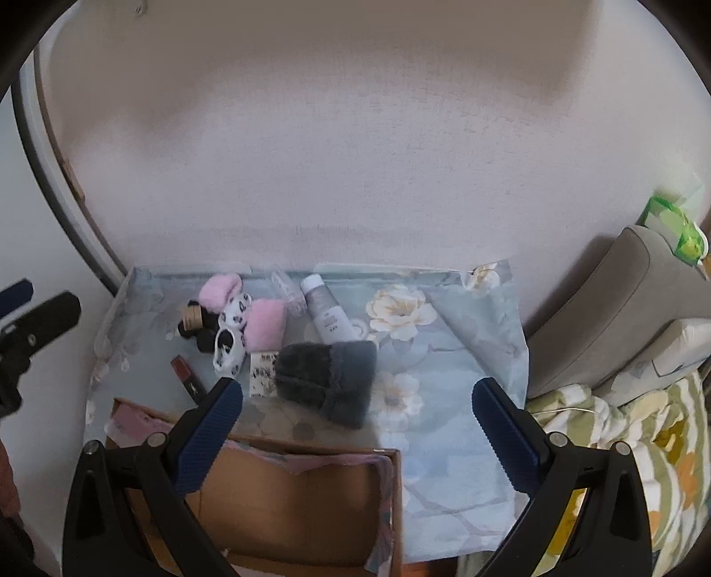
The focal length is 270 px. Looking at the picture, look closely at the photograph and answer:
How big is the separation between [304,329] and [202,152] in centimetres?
27.6

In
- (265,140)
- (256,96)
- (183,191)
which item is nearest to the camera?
(256,96)

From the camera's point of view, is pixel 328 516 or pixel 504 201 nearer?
pixel 328 516

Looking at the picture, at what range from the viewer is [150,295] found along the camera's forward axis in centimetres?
40.9

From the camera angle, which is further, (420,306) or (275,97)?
(420,306)

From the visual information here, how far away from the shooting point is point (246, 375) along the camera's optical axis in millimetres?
338

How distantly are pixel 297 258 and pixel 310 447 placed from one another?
276 millimetres

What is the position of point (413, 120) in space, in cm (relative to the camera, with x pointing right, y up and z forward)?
(6.1, 18.4, 22.8)

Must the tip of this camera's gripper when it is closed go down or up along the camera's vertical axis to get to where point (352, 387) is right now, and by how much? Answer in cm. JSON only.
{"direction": "down", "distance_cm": 5.6}

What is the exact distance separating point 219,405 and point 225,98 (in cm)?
28.9

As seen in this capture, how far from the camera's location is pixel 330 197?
31.5 centimetres

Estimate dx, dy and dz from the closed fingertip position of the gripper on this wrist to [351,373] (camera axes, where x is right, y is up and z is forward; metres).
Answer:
(-0.004, -0.041, 0.161)

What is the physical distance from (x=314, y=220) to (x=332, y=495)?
0.339 m

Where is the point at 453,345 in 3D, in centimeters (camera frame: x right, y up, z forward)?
(14.2, -6.2, 36.9)

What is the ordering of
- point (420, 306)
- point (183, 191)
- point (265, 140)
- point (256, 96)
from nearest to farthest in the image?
point (256, 96) < point (265, 140) < point (183, 191) < point (420, 306)

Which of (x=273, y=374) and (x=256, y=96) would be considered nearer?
(x=256, y=96)

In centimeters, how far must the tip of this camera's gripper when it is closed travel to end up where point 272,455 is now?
17.8

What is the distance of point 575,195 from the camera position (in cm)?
25.9

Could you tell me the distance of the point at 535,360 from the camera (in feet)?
1.633

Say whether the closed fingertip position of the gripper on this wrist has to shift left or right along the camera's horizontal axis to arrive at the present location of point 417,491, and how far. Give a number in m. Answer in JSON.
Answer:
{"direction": "right", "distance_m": 0.073}

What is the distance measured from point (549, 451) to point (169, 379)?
0.431 m

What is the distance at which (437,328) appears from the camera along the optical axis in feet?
1.263

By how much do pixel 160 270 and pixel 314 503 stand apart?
1.541 feet

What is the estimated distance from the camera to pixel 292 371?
294 mm

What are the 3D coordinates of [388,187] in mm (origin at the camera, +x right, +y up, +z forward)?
(40, 134, 299)

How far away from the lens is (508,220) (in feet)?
1.035

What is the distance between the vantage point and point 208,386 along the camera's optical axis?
32.5 cm
